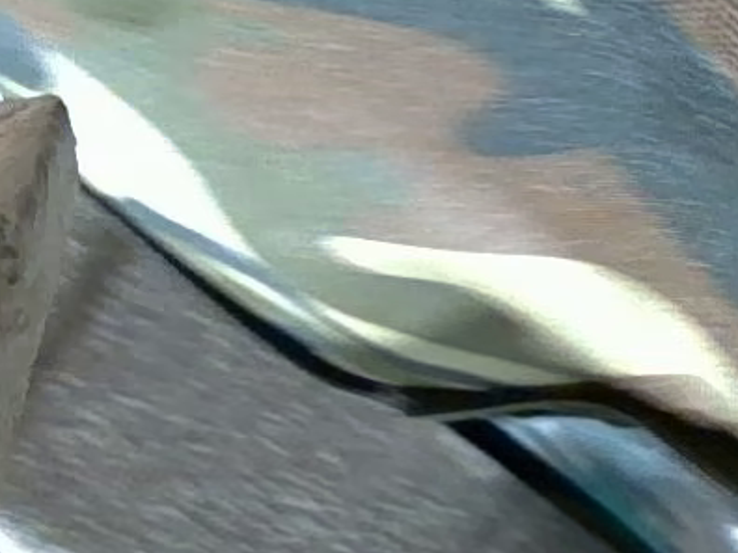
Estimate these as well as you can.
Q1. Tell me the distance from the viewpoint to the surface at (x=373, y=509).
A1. 771 mm

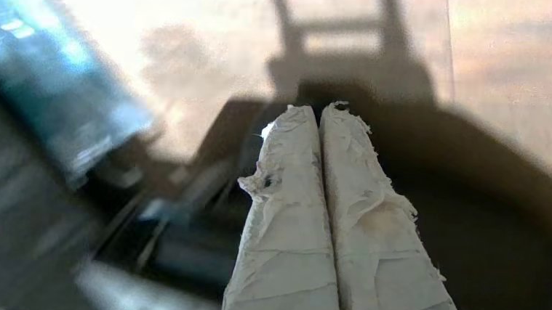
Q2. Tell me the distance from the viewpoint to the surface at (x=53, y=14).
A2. 561 mm

